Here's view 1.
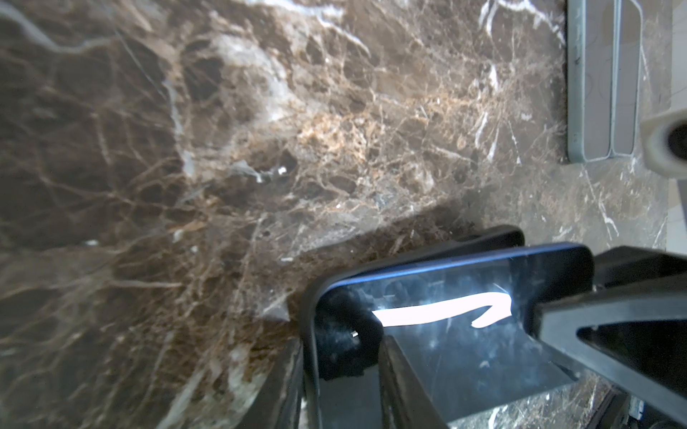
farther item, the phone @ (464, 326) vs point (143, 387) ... The phone @ (464, 326)
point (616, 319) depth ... 10.5 centimetres
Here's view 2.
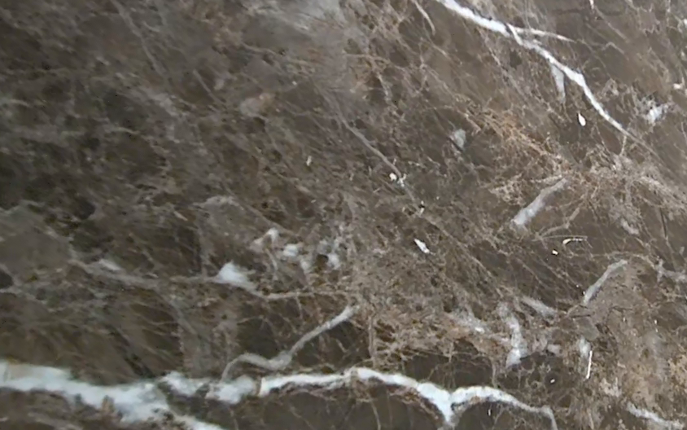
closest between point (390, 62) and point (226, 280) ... Point (226, 280)
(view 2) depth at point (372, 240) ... 21.1 centimetres
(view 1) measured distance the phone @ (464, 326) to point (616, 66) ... 31.5 centimetres
